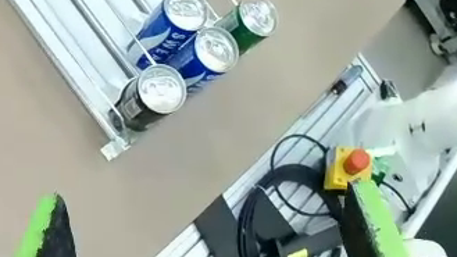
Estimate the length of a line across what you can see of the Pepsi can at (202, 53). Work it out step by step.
True size ~ 4.6 cm
Edge pixels: (192, 39), (218, 75)
Apparent size = sqrt((218 - 192)**2 + (75 - 39)**2) = 44 px
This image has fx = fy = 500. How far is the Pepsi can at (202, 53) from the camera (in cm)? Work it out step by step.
Distance from the camera = focal length * true size / apparent size = 500 * 4.6 / 44 = 52.3 cm
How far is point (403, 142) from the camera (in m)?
0.829
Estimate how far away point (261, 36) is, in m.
0.560
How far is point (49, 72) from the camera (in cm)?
59.8
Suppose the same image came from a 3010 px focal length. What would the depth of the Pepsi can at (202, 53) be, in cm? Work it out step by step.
Distance from the camera = focal length * true size / apparent size = 3010 * 4.6 / 44 = 314.7 cm
